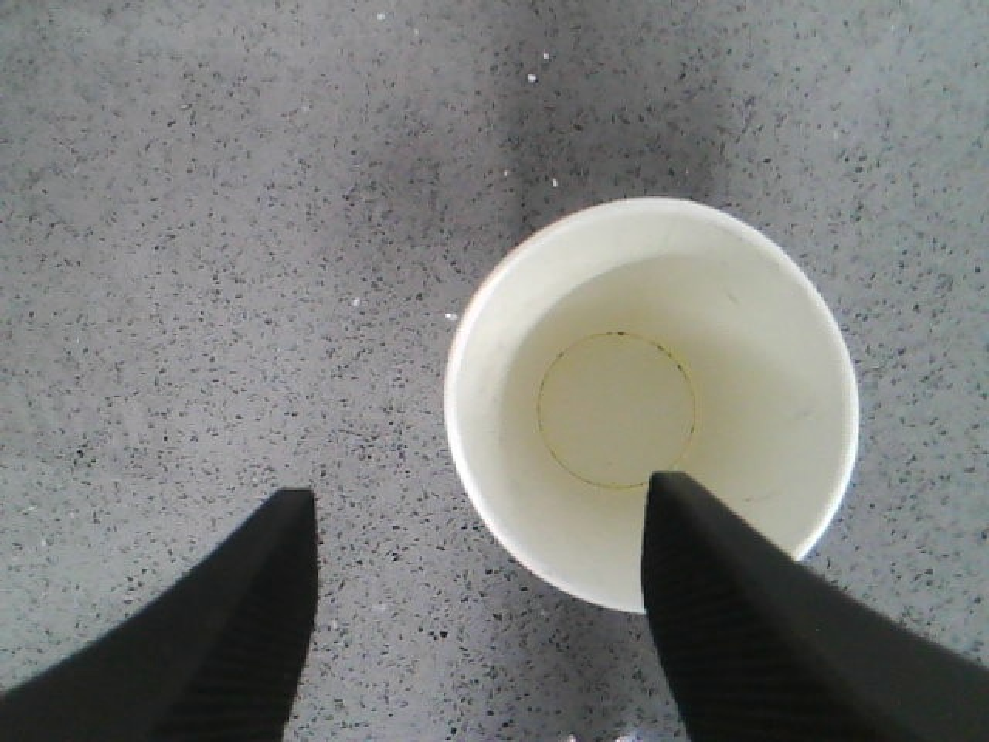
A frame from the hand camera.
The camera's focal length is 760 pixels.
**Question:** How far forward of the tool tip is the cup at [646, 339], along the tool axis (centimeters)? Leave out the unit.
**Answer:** 16.8

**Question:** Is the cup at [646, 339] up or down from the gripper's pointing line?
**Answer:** down

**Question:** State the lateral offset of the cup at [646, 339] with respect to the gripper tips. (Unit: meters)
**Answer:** 0.068 right

